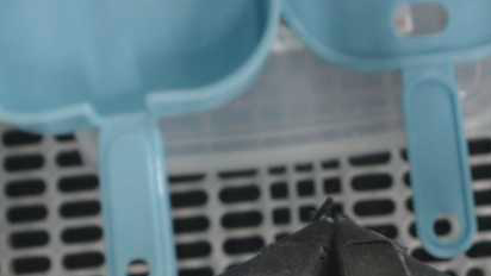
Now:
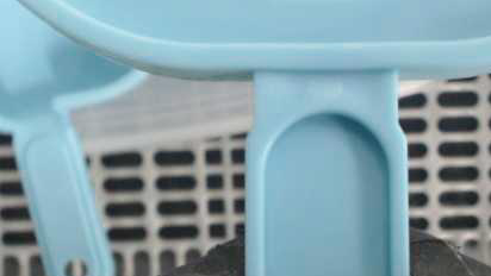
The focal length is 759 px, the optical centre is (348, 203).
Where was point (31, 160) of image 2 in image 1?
[107, 159]
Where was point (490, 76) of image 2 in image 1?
out of view
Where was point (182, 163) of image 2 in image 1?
[250, 199]
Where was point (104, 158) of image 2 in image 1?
[171, 198]
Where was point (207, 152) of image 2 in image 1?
[274, 187]
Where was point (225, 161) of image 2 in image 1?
[293, 193]
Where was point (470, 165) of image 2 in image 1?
out of view
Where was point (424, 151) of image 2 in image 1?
out of view
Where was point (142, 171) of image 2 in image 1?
[209, 209]
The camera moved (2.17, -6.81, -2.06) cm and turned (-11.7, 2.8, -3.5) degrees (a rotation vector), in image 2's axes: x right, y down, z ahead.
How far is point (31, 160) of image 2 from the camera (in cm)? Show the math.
Same point in image 1: (107, 159)
Lens distortion: small
Without the rotation = (107, 159) rotated by (11.7, -2.8, 3.5) degrees = (64, -20)
Disparity in y = -20 − 160 = -180 px
Pixels from centre = -20 − 203 = -223 px
Depth = (focal length × move down − pixels from centre × move ahead) / disparity = (759 × (-6.81) − (-223) × (-2.06)) / (-180) = (-5168.79 − 459.38) / (-180) = -5628.17 / (-180) = 31.3 cm
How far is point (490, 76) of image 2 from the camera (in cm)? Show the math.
Same point in image 1: out of view, so can't triangulate
Depth by eye ≈ 42.2 cm
